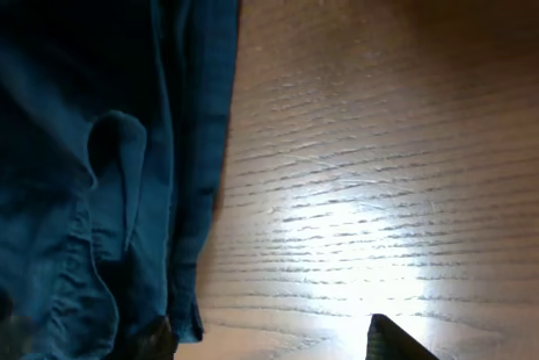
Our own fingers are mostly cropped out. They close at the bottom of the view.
The arm's lateral step to align the jaws with the navy garment near (17, 174) is 0.14 meters to the left.
Moving straight along its axis, the tool tip reaches the level of the navy garment near (17, 174) after 0.12 meters.
